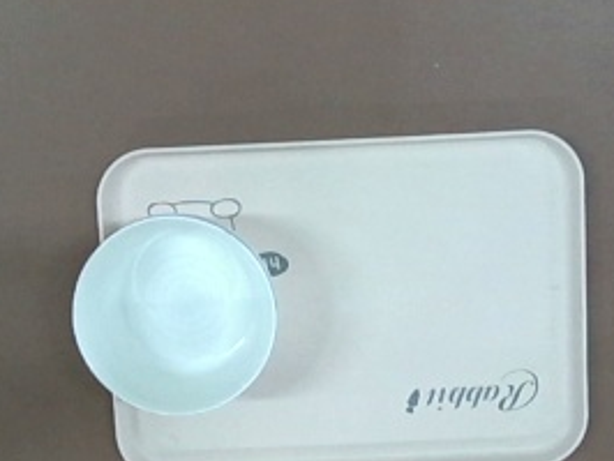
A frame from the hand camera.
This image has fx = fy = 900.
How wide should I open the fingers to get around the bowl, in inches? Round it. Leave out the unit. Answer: 5
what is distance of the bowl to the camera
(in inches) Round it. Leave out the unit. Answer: 22
